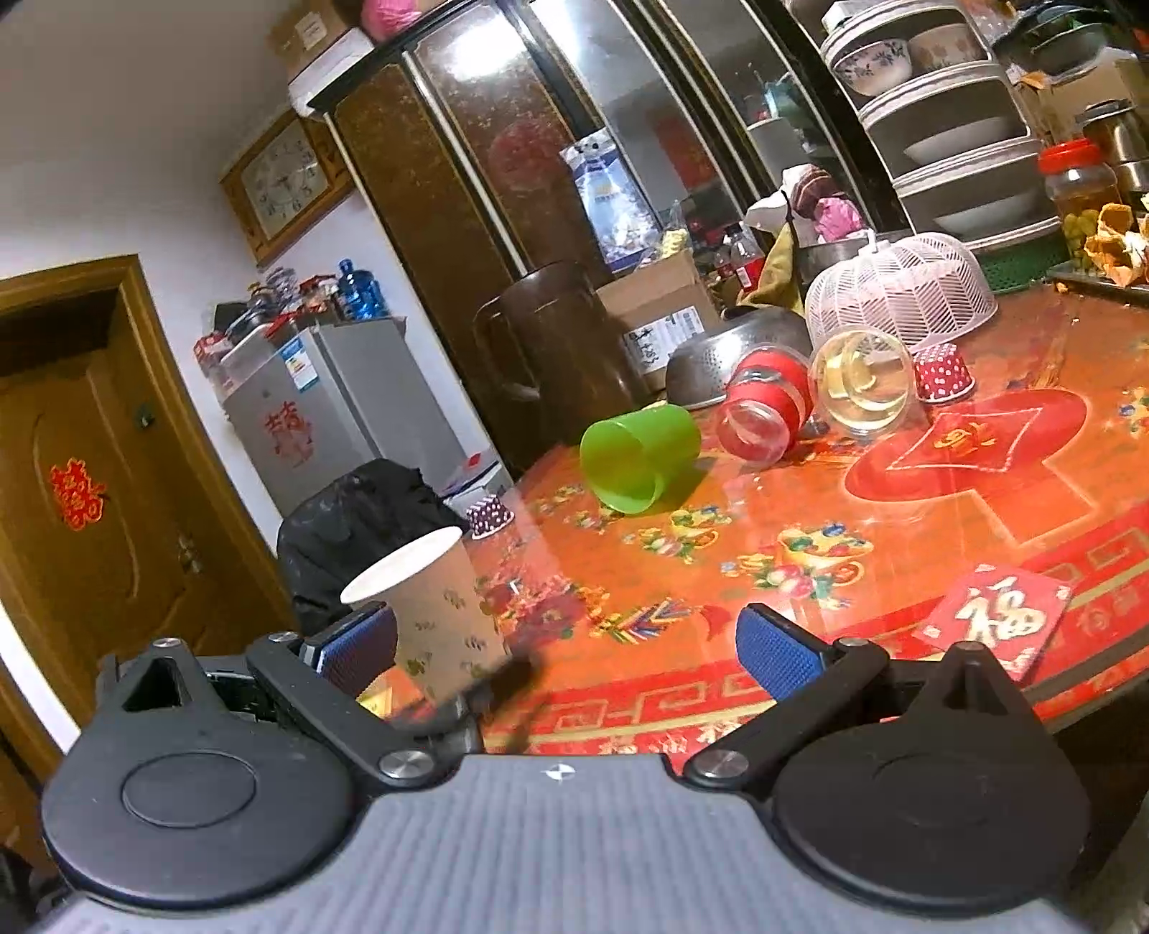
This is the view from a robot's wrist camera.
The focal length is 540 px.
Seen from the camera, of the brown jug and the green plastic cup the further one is the brown jug.
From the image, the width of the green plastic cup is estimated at 0.093m.
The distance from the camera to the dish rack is 0.395m.
